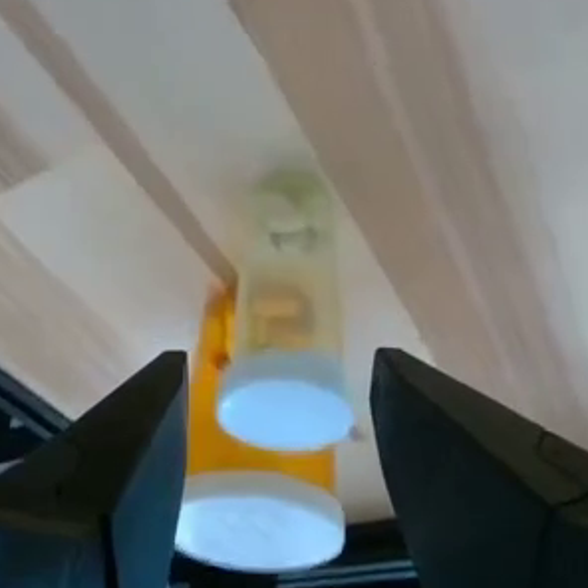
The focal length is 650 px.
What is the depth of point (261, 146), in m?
0.152
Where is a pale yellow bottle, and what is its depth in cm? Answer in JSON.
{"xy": [287, 412], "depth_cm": 13.4}
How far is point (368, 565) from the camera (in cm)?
30.4
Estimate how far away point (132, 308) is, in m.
0.200
